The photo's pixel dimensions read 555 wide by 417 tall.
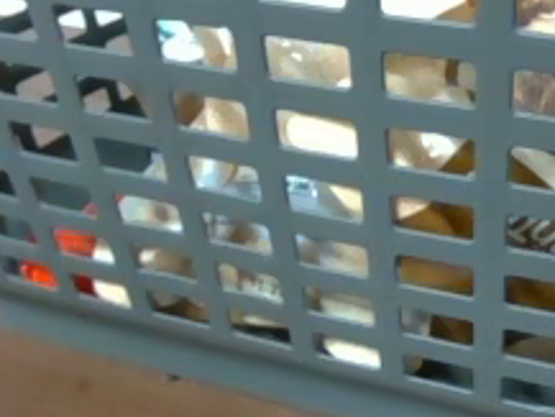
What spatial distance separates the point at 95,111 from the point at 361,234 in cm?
9.6

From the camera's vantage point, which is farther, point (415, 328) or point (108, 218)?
point (108, 218)

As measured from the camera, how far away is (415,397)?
1.020 ft

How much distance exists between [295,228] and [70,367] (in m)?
0.167

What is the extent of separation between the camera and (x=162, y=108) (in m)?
0.275

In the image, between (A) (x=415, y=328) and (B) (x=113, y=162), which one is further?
(B) (x=113, y=162)

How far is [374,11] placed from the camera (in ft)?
0.712

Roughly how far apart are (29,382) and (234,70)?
0.201 meters

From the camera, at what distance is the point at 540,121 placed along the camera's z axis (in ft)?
0.689

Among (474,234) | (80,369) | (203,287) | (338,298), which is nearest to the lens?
(474,234)

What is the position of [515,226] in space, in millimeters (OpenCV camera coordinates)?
(71, 5, 242)

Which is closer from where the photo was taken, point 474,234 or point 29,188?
point 474,234

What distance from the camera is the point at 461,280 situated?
0.263 meters

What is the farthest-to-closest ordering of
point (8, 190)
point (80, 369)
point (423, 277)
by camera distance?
point (80, 369), point (8, 190), point (423, 277)

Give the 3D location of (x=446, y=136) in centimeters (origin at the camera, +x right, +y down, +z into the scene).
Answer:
(4.7, -2.0, 22.8)

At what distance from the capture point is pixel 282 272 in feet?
0.957

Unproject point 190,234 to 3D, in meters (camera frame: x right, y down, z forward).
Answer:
(-0.028, 0.010, 0.305)

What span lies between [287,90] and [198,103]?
0.156ft

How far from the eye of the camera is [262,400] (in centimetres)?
35.9

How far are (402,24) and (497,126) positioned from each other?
0.118 feet

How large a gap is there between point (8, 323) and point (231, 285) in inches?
6.01

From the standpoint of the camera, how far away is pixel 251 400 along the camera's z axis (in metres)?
0.360

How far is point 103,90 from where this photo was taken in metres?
0.308
